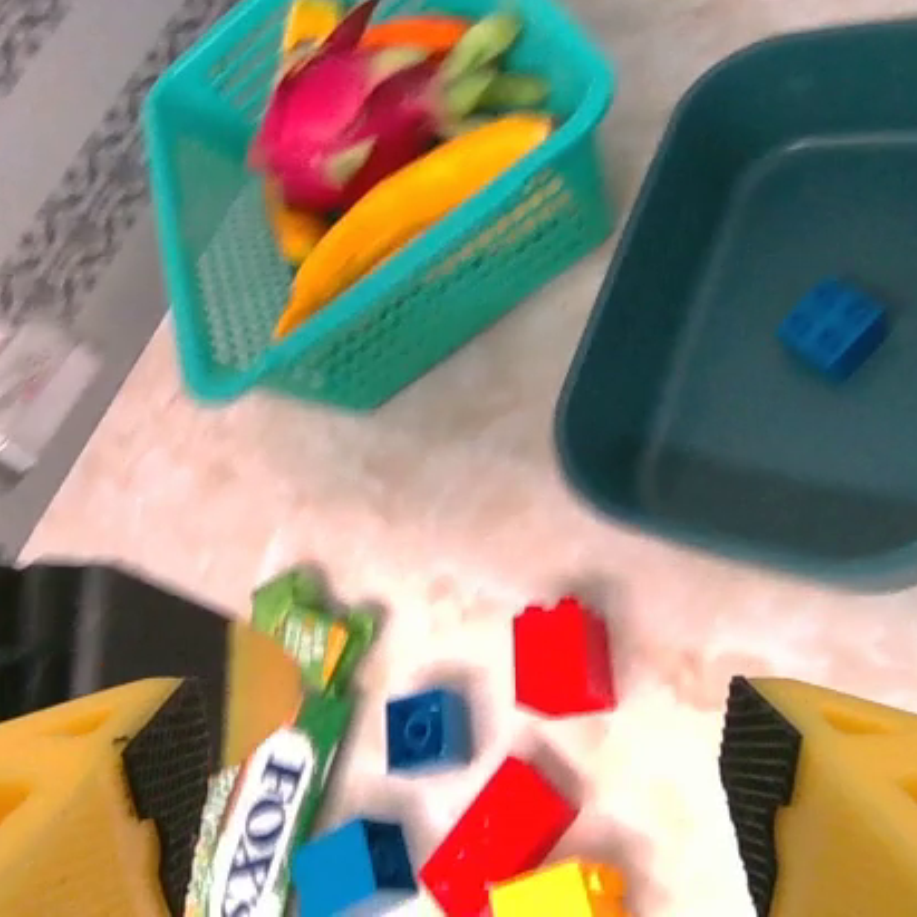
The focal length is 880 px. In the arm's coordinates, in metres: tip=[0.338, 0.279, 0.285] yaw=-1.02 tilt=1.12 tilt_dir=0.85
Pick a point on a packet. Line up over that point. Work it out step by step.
Packet: at (273, 806)
Going straight down, the gripper lands at: (891, 886)
Gap right in the picture ≈ -0.255 m
Gap up in the picture ≈ 0.042 m
Picture right, in the arm's axes = (cos(yaw), sin(yaw)) = (cos(-1.02), sin(-1.02)) = (0.523, -0.852)
Picture up, in the arm's axes = (-sin(yaw), cos(yaw)) = (0.852, 0.523)
Move = gap right · picture right + gap up · picture up = -0.255 · (0.523, -0.852) + 0.042 · (0.852, 0.523) = (-0.098, 0.239) m
Goal = tip + move = (0.338, 0.279) + (-0.098, 0.239) = (0.240, 0.518) m
Distance to move = √((-0.098)² + 0.239²) = 0.258 m
Lined up before moving (within 0.02 m)? 0.258 ≥ 0.02, so no
